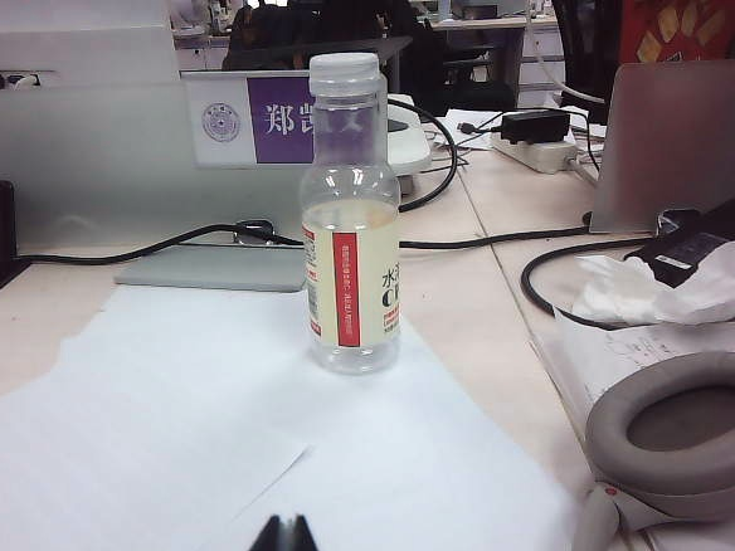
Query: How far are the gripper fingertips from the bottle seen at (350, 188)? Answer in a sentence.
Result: The gap between the jaw tips and the bottle seen at (350, 188) is about 0.266 m.
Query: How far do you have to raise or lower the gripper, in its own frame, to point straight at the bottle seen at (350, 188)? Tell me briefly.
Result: You'd move 0.039 m down.
